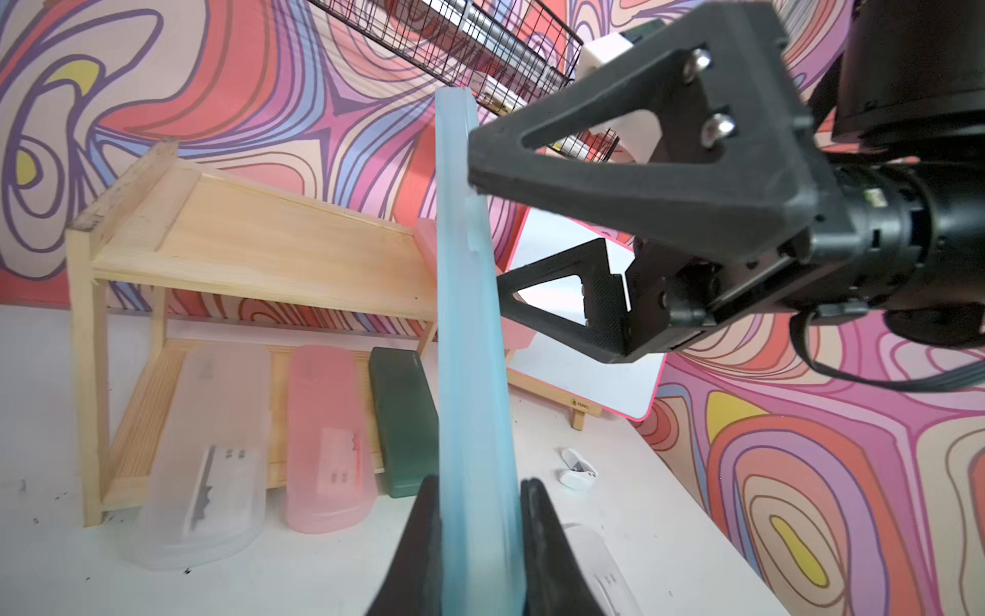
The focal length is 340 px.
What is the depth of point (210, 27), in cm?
35.4
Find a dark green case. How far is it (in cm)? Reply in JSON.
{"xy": [401, 392], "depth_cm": 43.6}
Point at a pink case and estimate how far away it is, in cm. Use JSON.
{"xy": [330, 454], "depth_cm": 33.8}
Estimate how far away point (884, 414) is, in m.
0.495
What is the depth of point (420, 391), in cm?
45.0
